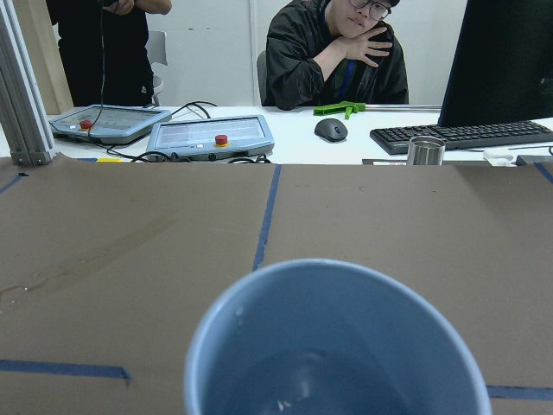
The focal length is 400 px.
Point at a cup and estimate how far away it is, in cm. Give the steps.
Position in the image: (427, 149)
Opposite edges: (408, 150), (444, 150)
Apparent size = 444 - 408 = 36 px
True size ≈ 5.6 cm
Depth = focal length * true size / apparent size = 400 * 5.6 / 36 = 62.2 cm
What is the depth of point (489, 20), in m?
0.59
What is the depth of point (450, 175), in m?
0.60
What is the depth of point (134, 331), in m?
0.34
